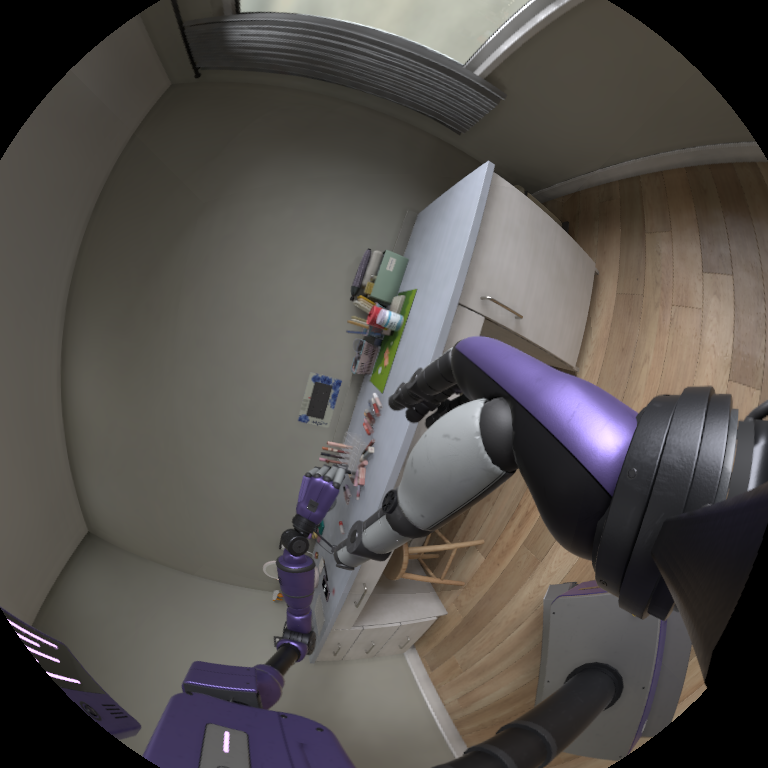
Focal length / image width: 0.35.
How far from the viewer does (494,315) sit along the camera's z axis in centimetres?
74.5

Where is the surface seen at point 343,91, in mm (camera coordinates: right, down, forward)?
(-216, -1560, 797)

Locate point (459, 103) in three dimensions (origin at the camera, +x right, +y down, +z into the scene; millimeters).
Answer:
(340, -1264, 692)

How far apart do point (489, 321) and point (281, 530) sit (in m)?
1.528

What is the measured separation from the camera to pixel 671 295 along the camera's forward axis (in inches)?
21.50

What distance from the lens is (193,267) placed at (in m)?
0.925

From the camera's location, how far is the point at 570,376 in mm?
101

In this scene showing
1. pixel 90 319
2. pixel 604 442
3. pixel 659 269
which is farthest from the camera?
pixel 90 319

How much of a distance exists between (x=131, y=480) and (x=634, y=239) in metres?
2.898

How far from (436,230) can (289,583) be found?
1.362 metres

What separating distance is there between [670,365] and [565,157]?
114.8cm

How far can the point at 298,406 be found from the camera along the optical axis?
4.006 ft

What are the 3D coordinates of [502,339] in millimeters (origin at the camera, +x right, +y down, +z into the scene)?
(474, -178, 991)

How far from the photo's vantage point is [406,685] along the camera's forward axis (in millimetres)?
918

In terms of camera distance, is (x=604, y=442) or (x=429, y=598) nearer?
(x=604, y=442)

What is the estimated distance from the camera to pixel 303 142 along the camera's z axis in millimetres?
904

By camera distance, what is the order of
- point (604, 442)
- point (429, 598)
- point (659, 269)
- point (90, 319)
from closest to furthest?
1. point (604, 442)
2. point (659, 269)
3. point (90, 319)
4. point (429, 598)

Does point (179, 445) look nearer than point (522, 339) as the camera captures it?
No

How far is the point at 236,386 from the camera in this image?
3.654ft

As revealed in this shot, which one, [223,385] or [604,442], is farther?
[223,385]

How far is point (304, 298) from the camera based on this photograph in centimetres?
111.7

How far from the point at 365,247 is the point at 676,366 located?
4.549 ft

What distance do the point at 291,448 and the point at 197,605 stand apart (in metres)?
1.407
